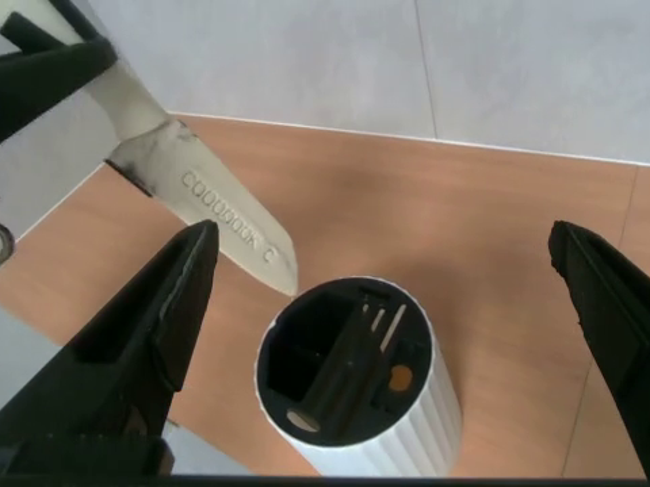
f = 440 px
<question>Between the holder seen at (356,372) and the spot at pixel (475,230), which is nearer the lens?</question>
<answer>holder seen at (356,372)</answer>
<question>Quick one: depth of the spot at pixel (201,121) in m?</question>
<answer>1.120</answer>
<question>By how much does the camera's distance to the spot at pixel (527,282) exceed its distance to the spot at pixel (551,464) in m?</question>
<answer>0.137</answer>
<question>Find the distance between the spot at pixel (550,95) and the camera. Report lengths in m.</question>
<answer>0.581</answer>
<question>Farther one, the spot at pixel (144,30) or the spot at pixel (611,177)?</question>
<answer>spot at pixel (144,30)</answer>
